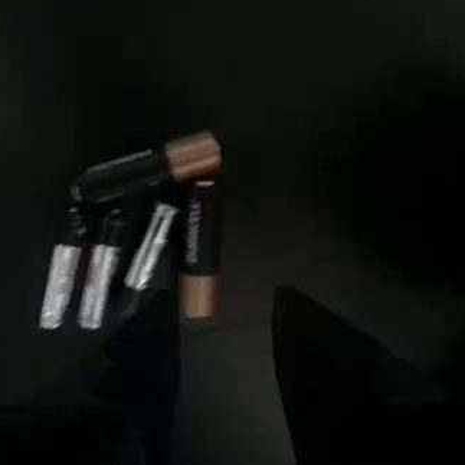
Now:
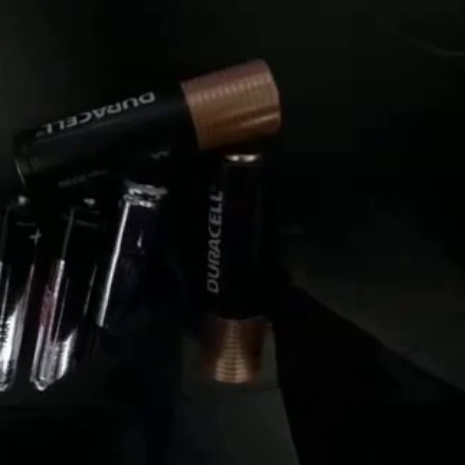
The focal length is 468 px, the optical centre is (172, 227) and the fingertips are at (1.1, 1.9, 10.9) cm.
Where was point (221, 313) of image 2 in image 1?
[187, 273]
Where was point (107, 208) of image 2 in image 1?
[128, 214]
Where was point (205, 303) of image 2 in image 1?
[178, 265]
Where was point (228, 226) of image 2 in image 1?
[201, 222]
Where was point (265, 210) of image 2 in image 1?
[213, 211]
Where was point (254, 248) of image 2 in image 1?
[206, 233]
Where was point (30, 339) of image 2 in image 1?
[78, 294]
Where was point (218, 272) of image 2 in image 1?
[195, 249]
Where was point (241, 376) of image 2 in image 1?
[203, 312]
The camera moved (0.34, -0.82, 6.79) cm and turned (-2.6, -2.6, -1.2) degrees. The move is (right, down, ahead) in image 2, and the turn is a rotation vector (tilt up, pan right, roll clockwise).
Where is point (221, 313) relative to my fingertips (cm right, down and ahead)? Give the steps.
Match in image 1: (187, 273)
Lens distortion: small
Corrected for the turn = (187, 273) rotated by (2.6, 2.6, 1.2) degrees = (207, 252)
Shift in y = 252 − 313 = -61 px
Pixels from centre = 252 − 227 = 25 px
Depth = (focal length × move down − pixels from centre × move ahead) ÷ shift = (468 × (-0.82) − 25 × 6.79) ÷ (-61) = (-383.76 − 169.75) ÷ (-61) = -553.51 ÷ (-61) = 9.1 cm
Right of the camera = (x − centre x) × depth ÷ focal length = (221 − 172) × 9.1 ÷ 468 = 1.0 cm
Down from the camera = (y − centre y) × depth ÷ focal length = (313 − 227) × 9.1 ÷ 468 = 1.7 cm
Offset = (right, down, depth) − fingertips = (1.0, 1.7, 9.1) − (1.1, 1.9, 10.9) = (-0.1, -0.2, -1.8) cm
Between the fingers? yes
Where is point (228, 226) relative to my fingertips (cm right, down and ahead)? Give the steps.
Match in image 1: (201, 222)
Lens distortion: small
Corrected for the turn = (201, 222) rotated by (2.6, 2.6, 1.2) degrees = (223, 202)
Shift in y = 202 − 226 = -24 px
Pixels from centre = 202 − 227 = -25 px
Depth = (focal length × move down − pixels from centre × move ahead) ÷ shift = (468 × (-0.82) − (-25) × 6.79) ÷ (-24) = (-383.76 − (-169.75)) ÷ (-24) = -214.01 ÷ (-24) = 8.9 cm
Right of the camera = (x − centre x) × depth ÷ focal length = (228 − 172) × 8.9 ÷ 468 = 1.1 cm
Down from the camera = (y − centre y) × depth ÷ focal length = (226 − 227) × 8.9 ÷ 468 = 0.0 cm
Offset = (right, down, depth) − fingertips = (1.1, 0.0, 8.9) − (1.1, 1.9, 10.9) = (0.0, -1.9, -2.0) cm
Between the fingers? no
